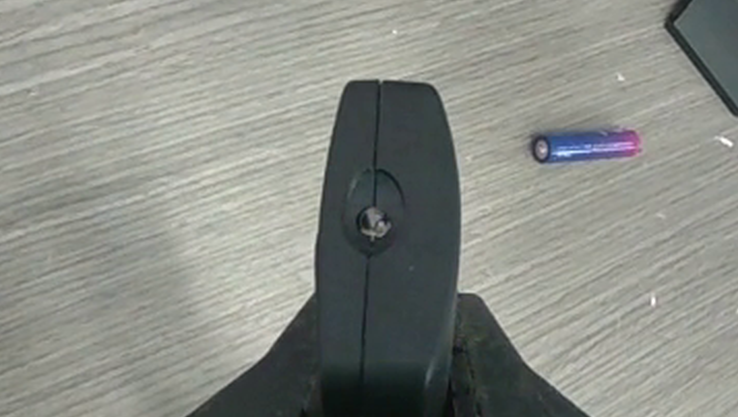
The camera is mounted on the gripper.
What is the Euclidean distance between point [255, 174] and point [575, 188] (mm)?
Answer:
124 mm.
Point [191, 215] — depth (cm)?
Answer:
25.7 cm.
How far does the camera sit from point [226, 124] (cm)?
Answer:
26.2 cm.
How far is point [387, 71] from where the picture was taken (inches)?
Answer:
11.3 in.
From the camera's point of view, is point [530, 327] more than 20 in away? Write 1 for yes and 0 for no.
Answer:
0
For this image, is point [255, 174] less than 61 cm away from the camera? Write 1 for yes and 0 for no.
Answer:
1
